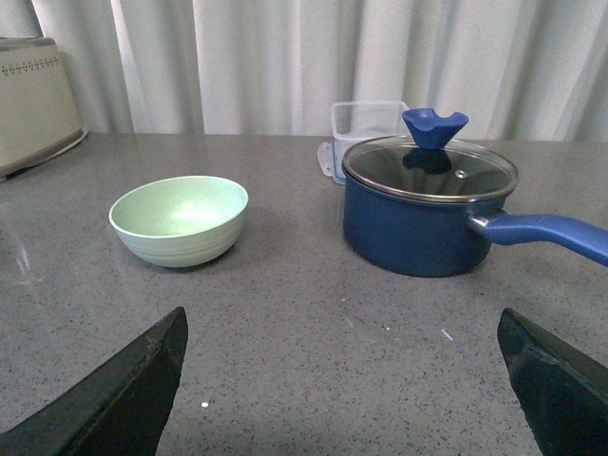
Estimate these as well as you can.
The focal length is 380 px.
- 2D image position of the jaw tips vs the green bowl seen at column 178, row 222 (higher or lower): lower
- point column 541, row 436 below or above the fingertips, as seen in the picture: below
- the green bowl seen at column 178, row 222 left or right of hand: left
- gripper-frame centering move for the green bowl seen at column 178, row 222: left: 15 centimetres, down: 13 centimetres
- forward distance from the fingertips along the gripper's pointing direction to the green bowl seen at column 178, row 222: 29 centimetres
